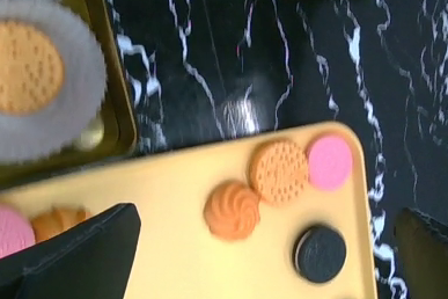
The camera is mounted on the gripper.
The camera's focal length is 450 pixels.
Prompt: After a horizontal flip of this frame, like a selfie preview, where would the orange cookie appear: left or right?
Response: Right.

Prompt: If this photo were flipped horizontally, would the orange cookie appear on the left or right side of the gripper?
Response: Right.

Prompt: If the gold tin at column 122, row 110 were nudged toward the picture's centre line, which way would it travel, right or left?
Response: Right.

